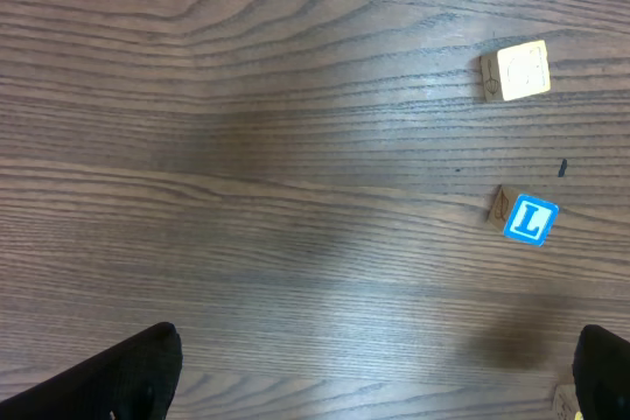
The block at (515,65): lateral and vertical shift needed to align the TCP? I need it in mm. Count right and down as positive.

(+85, -51)

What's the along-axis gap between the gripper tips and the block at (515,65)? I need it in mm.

169

